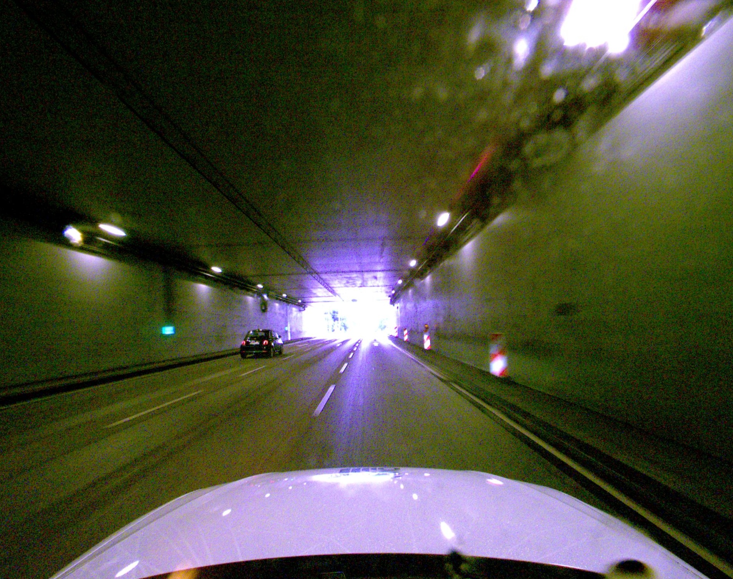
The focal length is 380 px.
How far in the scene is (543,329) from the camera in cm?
745

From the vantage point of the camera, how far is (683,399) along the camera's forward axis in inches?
161

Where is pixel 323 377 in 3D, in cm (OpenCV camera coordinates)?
(-127, 259, 1097)

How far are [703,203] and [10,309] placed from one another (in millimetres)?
13682

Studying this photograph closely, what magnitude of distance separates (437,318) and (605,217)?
1354 cm

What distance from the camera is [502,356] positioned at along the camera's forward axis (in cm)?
922

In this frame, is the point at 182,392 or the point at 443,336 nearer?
the point at 182,392

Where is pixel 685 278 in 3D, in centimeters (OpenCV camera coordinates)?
(346, -11, 413)

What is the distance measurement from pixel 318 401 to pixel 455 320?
8777 mm

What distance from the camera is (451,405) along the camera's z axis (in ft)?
22.2

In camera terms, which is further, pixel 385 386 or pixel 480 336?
pixel 480 336

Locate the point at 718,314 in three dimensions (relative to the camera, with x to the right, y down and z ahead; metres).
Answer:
(3.50, 0.25, 3.74)

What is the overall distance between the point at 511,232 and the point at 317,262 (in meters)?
13.6

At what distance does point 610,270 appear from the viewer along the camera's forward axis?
212 inches

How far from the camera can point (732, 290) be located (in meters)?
3.60

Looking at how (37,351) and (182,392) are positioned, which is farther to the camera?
(37,351)

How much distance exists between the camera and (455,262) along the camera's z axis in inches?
570

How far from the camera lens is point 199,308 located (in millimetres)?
20217

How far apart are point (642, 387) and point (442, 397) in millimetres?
3498

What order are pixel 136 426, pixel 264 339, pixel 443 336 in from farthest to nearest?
pixel 264 339 → pixel 443 336 → pixel 136 426

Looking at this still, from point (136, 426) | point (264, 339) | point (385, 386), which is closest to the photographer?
point (136, 426)

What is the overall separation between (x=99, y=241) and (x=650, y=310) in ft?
50.3

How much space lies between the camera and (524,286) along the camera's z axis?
326 inches
